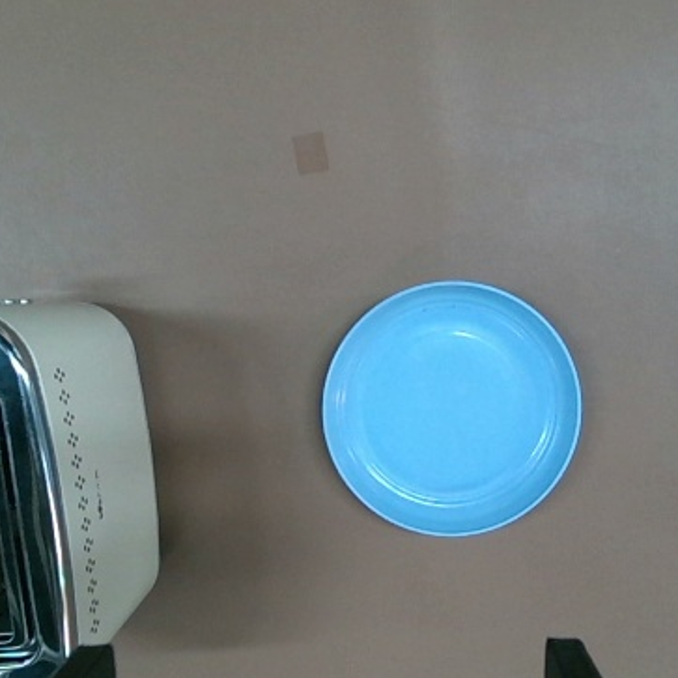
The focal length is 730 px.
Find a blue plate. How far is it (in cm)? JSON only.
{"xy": [452, 406], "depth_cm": 57.3}
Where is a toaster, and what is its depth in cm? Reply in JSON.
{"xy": [8, 400], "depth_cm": 39.9}
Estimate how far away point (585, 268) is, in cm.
56.8
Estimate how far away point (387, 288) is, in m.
0.57
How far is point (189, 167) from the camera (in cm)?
56.0
